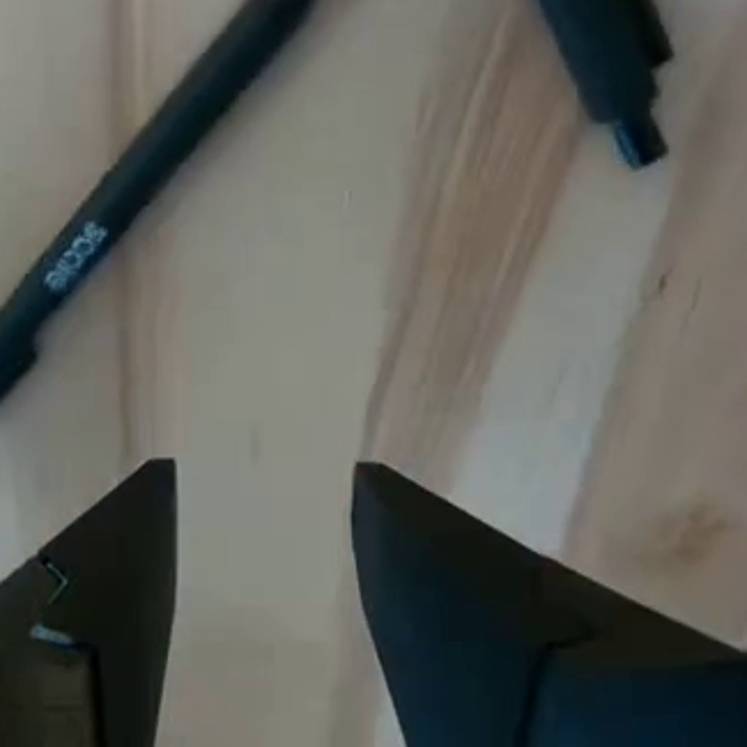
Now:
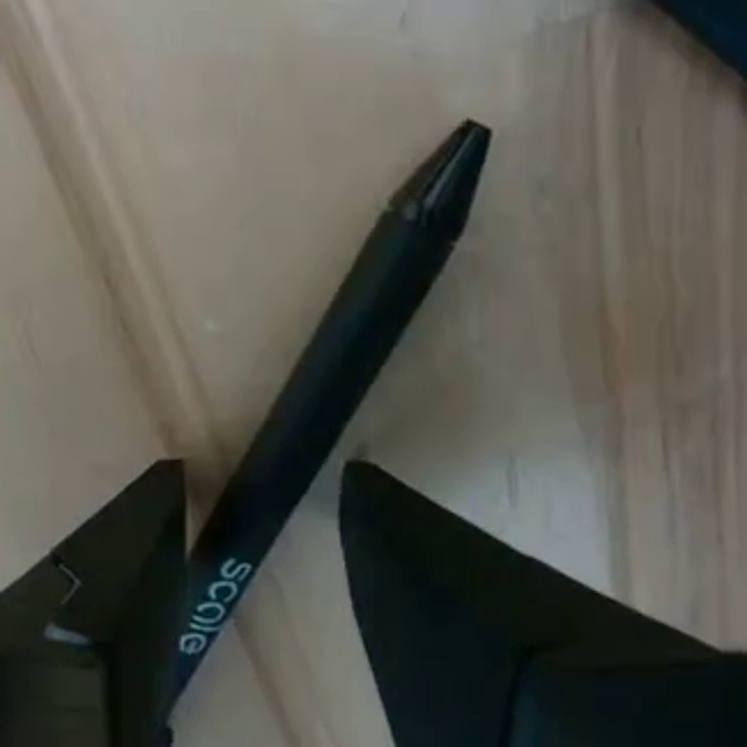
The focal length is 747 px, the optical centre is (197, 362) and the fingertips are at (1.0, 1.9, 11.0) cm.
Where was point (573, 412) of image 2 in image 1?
[385, 276]
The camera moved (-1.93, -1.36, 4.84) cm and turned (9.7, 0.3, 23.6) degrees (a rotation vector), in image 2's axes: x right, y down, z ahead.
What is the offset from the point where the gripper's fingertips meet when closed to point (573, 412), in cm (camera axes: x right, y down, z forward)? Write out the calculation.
Same point in image 1: (385, 276)
Lens distortion: small
Without the rotation = (385, 276) rotated by (-9.7, -0.3, -23.6) degrees = (355, 333)
Shift in x = 355 - 573 = -218 px
Pixels from centre = 355 - 197 = 158 px
Depth = (focal length × move right - pixels from centre × move ahead) / shift = (747 × (-1.93) - 158 × 4.84) / (-218) = (-1441.71 - 764.72) / (-218) = -2206.43 / (-218) = 10.1 cm
Right of the camera = (x - centre x) × depth / focal length = (573 - 197) × 10.1 / 747 = 5.1 cm
Down from the camera = (y - centre y) × depth / focal length = (412 - 362) × 10.1 / 747 = 0.7 cm
From the fingertips = (right, down, depth) - fingertips = (5.1, 0.7, 10.1) - (1.0, 1.9, 11.0) = (4.1, -1.2, -0.9) cm
Between the fingers? maybe
